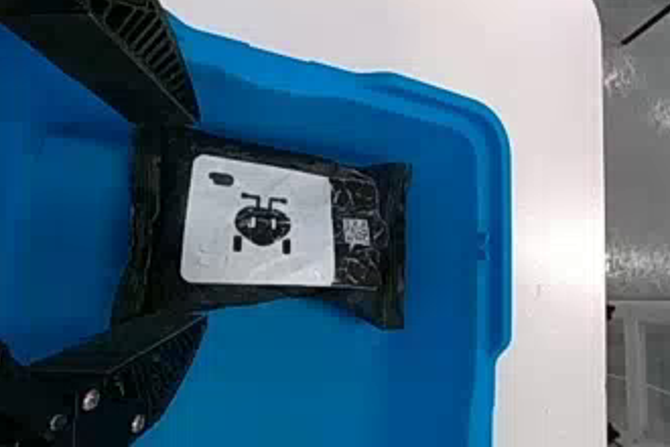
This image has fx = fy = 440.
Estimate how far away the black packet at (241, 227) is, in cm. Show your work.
Actual size: about 13.2 cm
Edges: (131, 223), (405, 233)
Size in the image = sqrt((405 - 131)^2 + (233 - 223)^2) = 274 px
Depth = focal length * actual size / size in the image = 440 * 13.2 / 274 = 21.2 cm
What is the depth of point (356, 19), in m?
0.278
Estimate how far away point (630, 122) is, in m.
1.751
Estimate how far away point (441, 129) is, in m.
0.216
